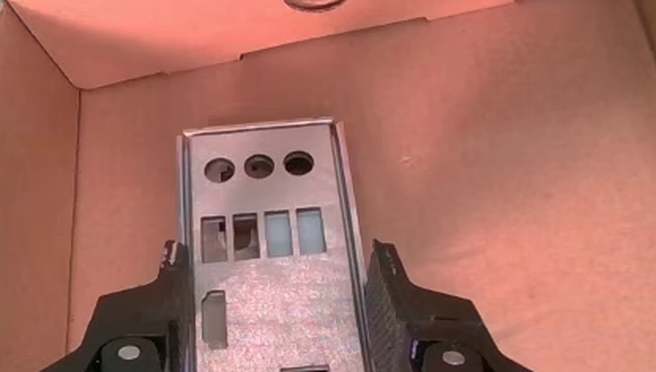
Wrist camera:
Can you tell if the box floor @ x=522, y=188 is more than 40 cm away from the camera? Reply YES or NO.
NO
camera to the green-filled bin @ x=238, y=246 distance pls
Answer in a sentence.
I can't see the green-filled bin here.
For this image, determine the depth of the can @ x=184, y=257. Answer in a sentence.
I don't see any can in this image.
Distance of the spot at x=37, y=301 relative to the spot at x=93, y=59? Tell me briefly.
approx 9.2 cm
